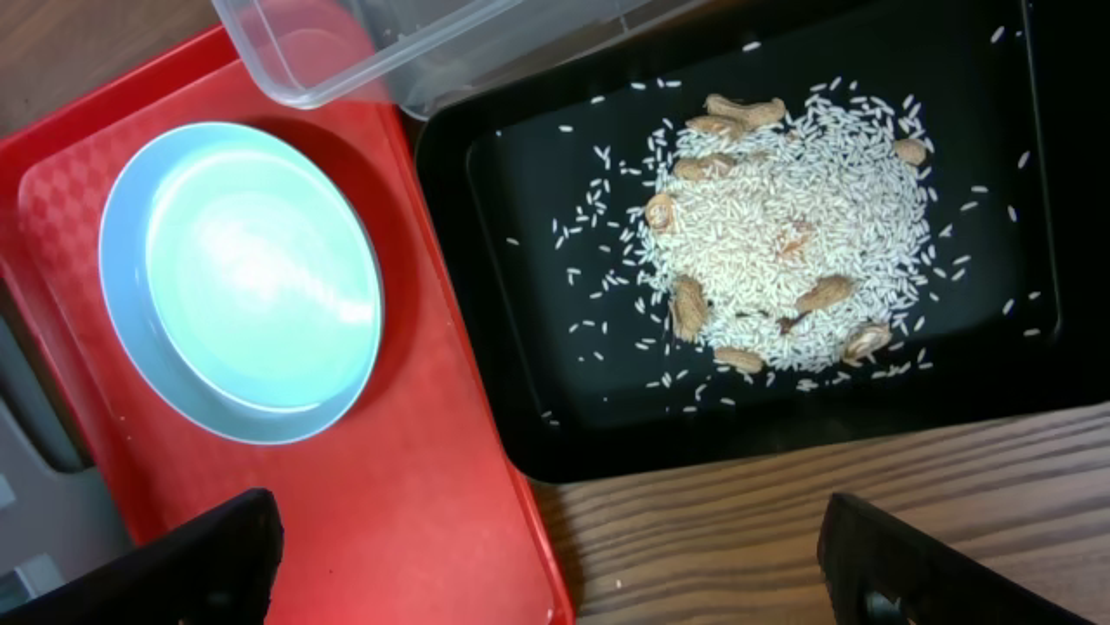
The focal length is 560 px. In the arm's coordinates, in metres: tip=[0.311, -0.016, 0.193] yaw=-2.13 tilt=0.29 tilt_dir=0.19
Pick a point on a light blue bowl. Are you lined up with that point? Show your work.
Light blue bowl: at (240, 278)
Spot straight below the gripper: (628, 296)
Error right in the picture ≈ -0.230 m
Error up in the picture ≈ 0.000 m
Picture right, in the arm's axes = (cos(yaw), sin(yaw)) = (cos(-2.13), sin(-2.13)) = (-0.531, -0.848)
Picture up, in the arm's axes = (-sin(yaw), cos(yaw)) = (0.848, -0.531)
Move = error right × picture right + error up × picture up = -0.230 × (-0.531, -0.848) + 0.000 × (0.848, -0.531) = (0.122, 0.195) m
Target = tip + move = (0.311, -0.016) + (0.122, 0.195) = (0.433, 0.179) m
Distance to move = √(0.122² + 0.195²) = 0.230 m
Lined up (within 0.02 m)? 0.230 ≥ 0.02, so no
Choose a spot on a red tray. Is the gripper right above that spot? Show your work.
Red tray: at (418, 547)
Spot straight below the gripper: (628, 296)
Error right in the picture ≈ -0.126 m
Error up in the picture ≈ -0.168 m
Picture right, in the arm's axes = (cos(yaw), sin(yaw)) = (cos(-2.13), sin(-2.13)) = (-0.531, -0.848)
Picture up, in the arm's axes = (-sin(yaw), cos(yaw)) = (0.848, -0.531)
Move = error right × picture right + error up × picture up = -0.126 × (-0.531, -0.848) + (-0.168) × (0.848, -0.531) = (-0.076, 0.196) m
Target = tip + move = (0.311, -0.016) + (-0.076, 0.196) = (0.235, 0.180) m
Distance to move = √((-0.076)² + 0.196²) = 0.210 m
Lined up (within 0.02 m)? 0.210 ≥ 0.02, so no
